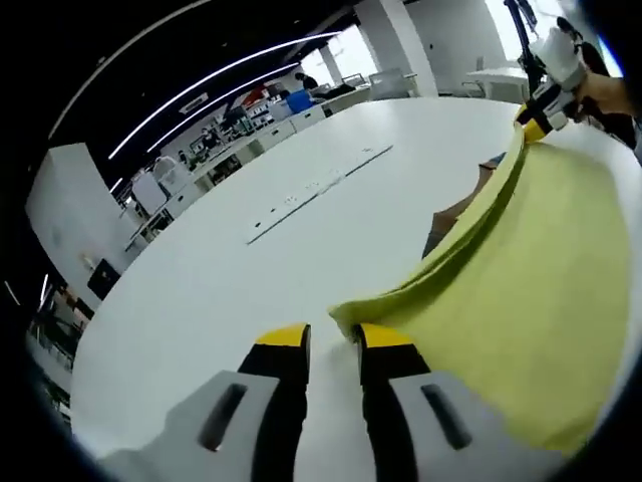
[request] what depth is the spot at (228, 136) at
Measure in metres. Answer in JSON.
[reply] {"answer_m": 4.63}
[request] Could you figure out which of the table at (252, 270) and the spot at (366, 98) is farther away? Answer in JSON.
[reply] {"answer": "spot at (366, 98)"}
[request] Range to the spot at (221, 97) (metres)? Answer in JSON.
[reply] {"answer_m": 4.29}
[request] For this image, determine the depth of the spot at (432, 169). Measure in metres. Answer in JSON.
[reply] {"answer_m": 0.24}
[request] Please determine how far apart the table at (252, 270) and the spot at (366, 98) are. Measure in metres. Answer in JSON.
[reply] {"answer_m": 2.89}
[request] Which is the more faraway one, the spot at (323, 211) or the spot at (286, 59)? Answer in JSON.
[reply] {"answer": "spot at (286, 59)"}
